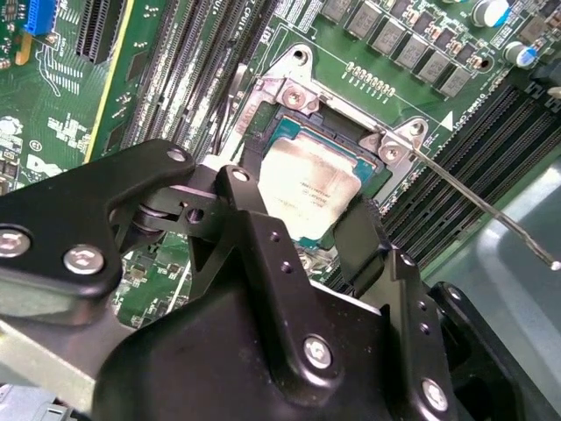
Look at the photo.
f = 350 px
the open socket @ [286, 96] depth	13.1 centimetres.
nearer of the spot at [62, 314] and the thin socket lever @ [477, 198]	The spot at [62, 314].
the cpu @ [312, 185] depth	15.0 centimetres.
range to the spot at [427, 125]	14.1 centimetres.
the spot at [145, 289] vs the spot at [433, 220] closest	The spot at [433, 220].
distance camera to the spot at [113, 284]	6.1 centimetres.
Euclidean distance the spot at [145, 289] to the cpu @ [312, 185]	11.9 centimetres.
